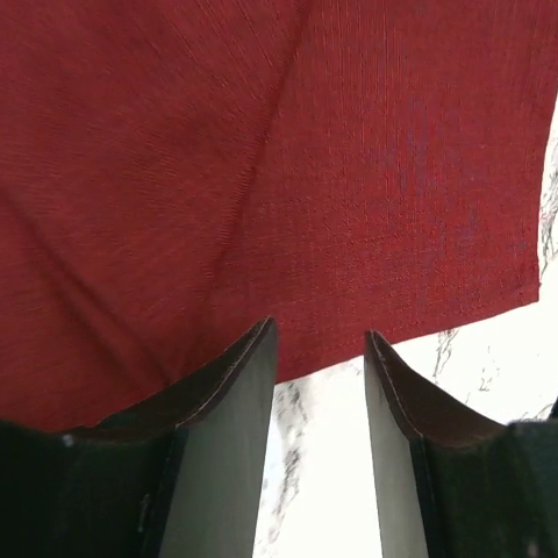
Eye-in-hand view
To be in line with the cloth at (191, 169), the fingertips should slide 0.041 metres left.
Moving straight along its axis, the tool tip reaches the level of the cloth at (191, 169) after 0.044 metres.
